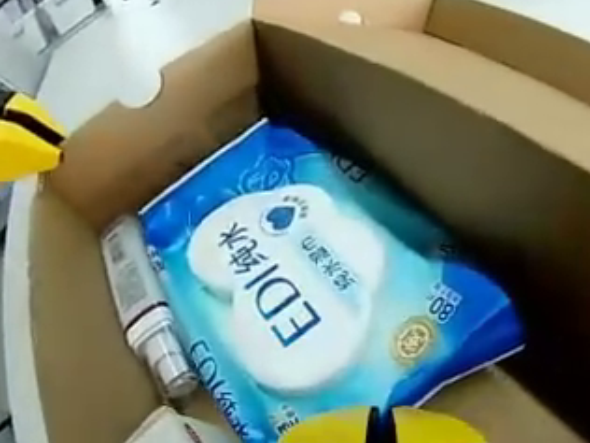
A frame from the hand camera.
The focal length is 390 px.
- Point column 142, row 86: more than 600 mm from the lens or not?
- No.
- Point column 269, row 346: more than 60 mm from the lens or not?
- Yes.
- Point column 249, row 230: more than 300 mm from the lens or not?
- No.
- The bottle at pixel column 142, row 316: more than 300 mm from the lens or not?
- No.
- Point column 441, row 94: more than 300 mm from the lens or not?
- No.
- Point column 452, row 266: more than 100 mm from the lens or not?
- Yes.
